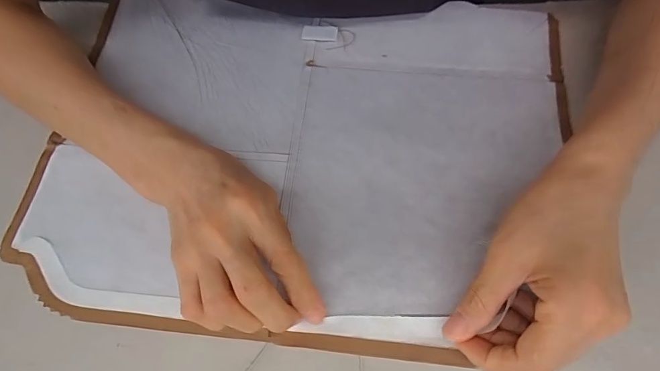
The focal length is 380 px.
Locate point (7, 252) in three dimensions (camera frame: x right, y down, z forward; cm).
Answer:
(-23.0, 4.8, 27.0)

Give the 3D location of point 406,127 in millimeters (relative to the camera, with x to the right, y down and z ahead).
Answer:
(63, -48, 311)

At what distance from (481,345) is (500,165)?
13.8 centimetres

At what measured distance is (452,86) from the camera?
32.4cm

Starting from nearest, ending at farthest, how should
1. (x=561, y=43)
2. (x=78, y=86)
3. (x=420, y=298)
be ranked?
(x=420, y=298) → (x=78, y=86) → (x=561, y=43)

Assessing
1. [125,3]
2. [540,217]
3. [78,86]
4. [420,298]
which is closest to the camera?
[540,217]

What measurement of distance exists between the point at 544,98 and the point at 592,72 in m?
0.05

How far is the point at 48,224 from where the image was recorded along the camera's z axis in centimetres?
28.1

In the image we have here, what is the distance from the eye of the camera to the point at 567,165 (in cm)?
21.0

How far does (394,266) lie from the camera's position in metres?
0.26

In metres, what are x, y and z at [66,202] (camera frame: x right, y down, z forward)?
(-0.199, 0.013, 0.287)

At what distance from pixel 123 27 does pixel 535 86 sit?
390 mm

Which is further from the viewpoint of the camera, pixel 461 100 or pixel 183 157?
pixel 461 100

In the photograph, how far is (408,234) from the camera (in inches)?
10.54

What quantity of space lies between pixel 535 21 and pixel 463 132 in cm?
15.1

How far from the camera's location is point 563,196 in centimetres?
20.0

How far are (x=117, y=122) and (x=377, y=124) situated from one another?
0.20 metres

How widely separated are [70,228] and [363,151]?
0.23 metres

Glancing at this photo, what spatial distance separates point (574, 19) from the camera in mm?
347

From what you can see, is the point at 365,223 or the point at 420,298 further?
the point at 365,223

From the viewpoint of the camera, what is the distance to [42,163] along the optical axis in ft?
1.00

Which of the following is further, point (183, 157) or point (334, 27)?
point (334, 27)

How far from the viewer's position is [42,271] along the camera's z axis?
265 mm
